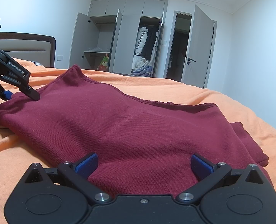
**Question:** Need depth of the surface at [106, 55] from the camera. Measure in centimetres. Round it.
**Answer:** ~282 cm

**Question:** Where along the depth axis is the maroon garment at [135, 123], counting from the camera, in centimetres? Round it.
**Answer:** ~15 cm

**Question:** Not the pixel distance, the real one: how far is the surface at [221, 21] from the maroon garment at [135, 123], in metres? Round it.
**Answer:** ~3.16 m

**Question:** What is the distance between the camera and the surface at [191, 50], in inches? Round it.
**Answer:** ~79 in

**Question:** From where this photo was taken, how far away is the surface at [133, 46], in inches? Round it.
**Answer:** ~105 in

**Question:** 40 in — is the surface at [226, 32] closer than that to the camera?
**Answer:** no

